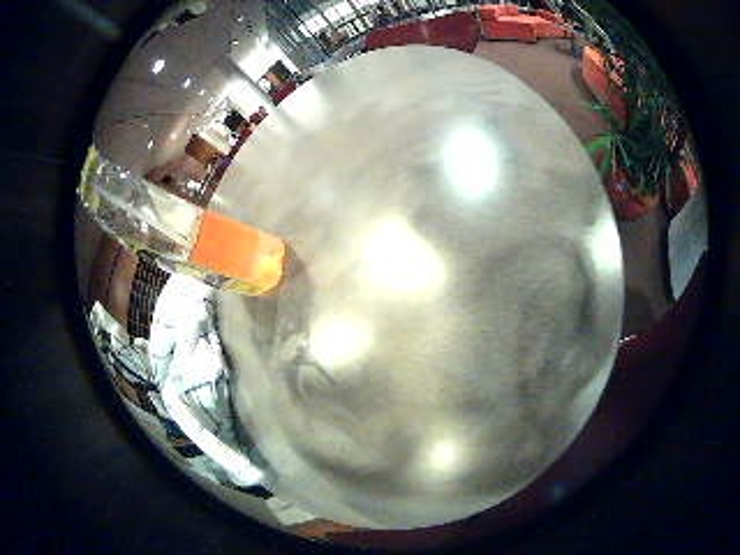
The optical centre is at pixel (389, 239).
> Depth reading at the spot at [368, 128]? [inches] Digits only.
4.6
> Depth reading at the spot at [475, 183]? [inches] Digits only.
2.6
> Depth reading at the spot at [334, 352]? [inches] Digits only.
2.5
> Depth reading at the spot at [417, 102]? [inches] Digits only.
4.1
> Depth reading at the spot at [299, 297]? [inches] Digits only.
3.3
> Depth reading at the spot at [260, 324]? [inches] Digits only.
3.6
